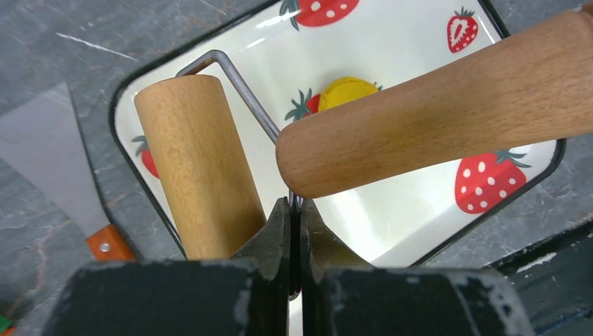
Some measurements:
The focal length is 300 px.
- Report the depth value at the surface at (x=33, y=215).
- Approx. 0.248 m
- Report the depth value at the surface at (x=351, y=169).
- Approx. 0.092 m
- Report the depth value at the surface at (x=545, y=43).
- Approx. 0.068 m
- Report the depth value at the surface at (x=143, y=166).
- Approx. 0.257 m
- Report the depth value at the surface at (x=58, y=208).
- Approx. 0.250 m
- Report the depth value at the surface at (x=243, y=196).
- Approx. 0.133 m
